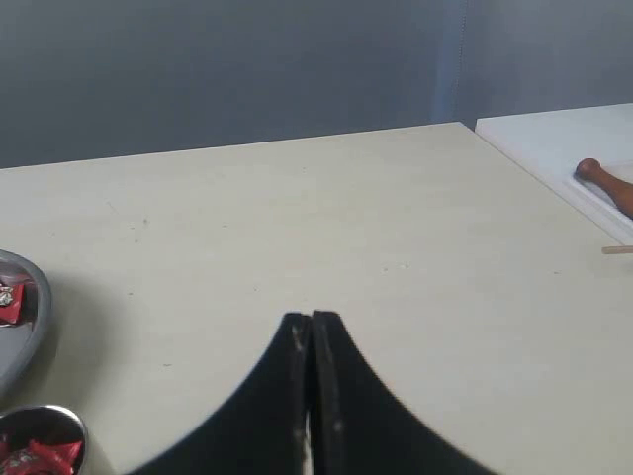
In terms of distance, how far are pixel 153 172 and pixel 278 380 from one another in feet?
1.826

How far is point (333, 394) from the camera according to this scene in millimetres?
80

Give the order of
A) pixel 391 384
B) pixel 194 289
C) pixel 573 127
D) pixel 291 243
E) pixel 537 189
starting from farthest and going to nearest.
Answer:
pixel 573 127
pixel 537 189
pixel 291 243
pixel 194 289
pixel 391 384

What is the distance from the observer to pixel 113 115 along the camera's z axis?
0.838m

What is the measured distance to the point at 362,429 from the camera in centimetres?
7.0

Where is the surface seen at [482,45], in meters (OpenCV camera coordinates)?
(0.318, -0.325, 0.934)

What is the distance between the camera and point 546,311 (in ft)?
1.256

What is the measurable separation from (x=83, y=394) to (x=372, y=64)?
752 mm

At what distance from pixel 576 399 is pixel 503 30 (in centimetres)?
78.4

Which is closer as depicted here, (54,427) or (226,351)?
(54,427)

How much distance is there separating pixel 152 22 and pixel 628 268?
73.2 centimetres

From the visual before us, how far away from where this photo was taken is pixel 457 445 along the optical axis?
11.49 inches

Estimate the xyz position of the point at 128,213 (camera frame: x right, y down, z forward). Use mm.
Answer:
(-199, -3, 522)

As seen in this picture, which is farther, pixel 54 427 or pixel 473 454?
pixel 473 454

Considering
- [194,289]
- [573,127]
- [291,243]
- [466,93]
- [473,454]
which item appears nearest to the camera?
[473,454]

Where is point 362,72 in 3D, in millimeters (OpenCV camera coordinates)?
(89, -268, 912)

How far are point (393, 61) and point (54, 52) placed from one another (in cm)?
57.4

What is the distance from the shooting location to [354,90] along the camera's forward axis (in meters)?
0.926

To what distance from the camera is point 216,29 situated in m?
0.813

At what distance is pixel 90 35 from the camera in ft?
2.537

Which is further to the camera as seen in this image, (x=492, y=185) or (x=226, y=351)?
(x=492, y=185)

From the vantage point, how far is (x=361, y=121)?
95.8cm

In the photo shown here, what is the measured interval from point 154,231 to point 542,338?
14.18 inches
